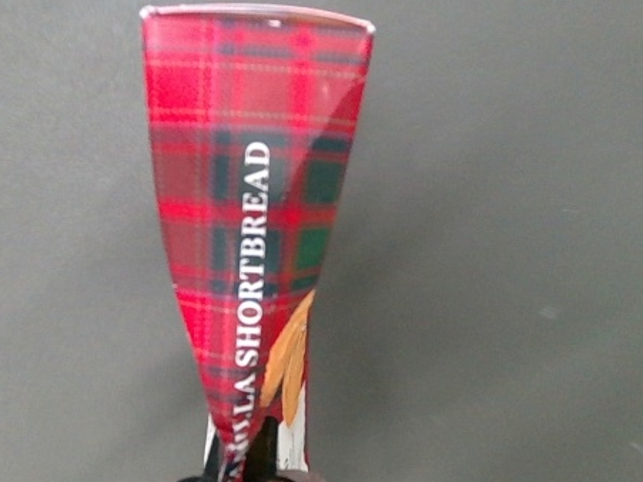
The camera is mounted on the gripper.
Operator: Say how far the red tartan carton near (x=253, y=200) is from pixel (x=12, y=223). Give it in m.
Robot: Straight line: 0.175 m.
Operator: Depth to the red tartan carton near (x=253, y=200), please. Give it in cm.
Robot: Estimated at 10.4 cm.
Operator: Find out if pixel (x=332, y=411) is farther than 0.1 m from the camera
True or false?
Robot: true
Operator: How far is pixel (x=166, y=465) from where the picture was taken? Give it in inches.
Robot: Estimated at 10.8 in.
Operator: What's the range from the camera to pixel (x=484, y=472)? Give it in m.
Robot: It's roughly 0.310 m from the lens.
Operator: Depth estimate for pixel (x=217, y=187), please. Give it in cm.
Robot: Depth: 10.4 cm.
